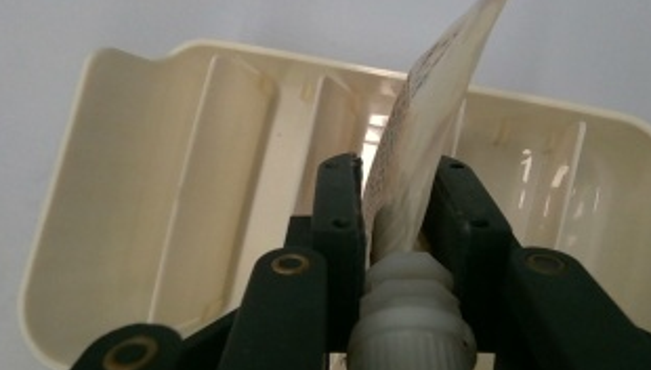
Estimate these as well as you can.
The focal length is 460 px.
A straight line from the white ribbed cylinder at pixel (x=412, y=333) to the spot at pixel (x=70, y=57) would be 29.6 cm long.
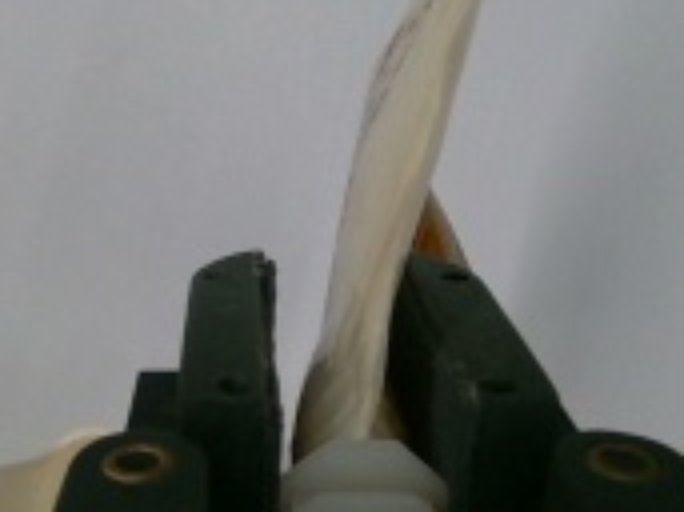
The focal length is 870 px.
A straight line from the spot at pixel (x=34, y=362) to the spot at pixel (x=566, y=178) would be 23.5 cm long.
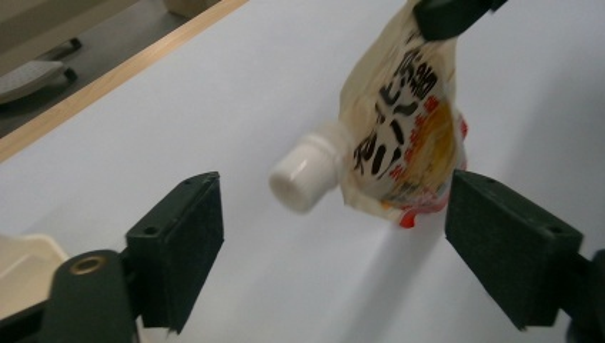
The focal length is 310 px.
A straight line from the spot at pixel (x=153, y=239) to the hard white cap at pixel (x=307, y=172) would be 4.8 cm long.
